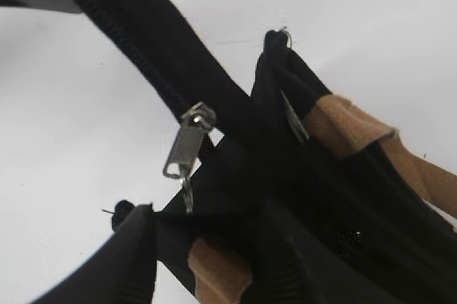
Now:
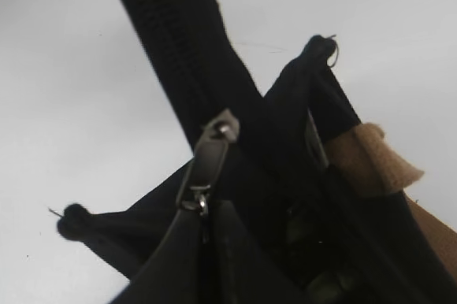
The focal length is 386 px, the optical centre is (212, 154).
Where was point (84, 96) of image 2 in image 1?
[98, 125]
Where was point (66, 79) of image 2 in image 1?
[80, 113]
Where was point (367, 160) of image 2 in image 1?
[333, 127]
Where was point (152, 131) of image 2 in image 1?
[164, 143]
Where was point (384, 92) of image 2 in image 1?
[370, 61]
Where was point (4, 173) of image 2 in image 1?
[43, 207]
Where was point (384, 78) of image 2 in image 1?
[368, 48]
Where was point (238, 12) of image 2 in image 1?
[220, 19]
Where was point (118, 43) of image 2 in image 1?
[119, 71]
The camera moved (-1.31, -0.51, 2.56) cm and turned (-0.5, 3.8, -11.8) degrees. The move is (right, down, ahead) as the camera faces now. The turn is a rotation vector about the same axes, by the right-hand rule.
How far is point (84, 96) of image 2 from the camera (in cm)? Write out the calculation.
Match in image 1: (98, 125)
Lens distortion: small
With the camera's turn undone = (98, 125) rotated by (0.5, -3.8, 11.8) degrees = (79, 95)
Parallax in x = 79 - 84 = -5 px, too small to triangulate
Depth: about 32.3 cm
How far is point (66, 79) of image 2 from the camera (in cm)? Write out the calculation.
Match in image 1: (80, 113)
Lens distortion: small
With the camera's turn undone = (80, 113) rotated by (0.5, -3.8, 11.8) degrees = (63, 79)
Parallax in x = 63 - 66 = -3 px, too small to triangulate
Depth: about 32.5 cm
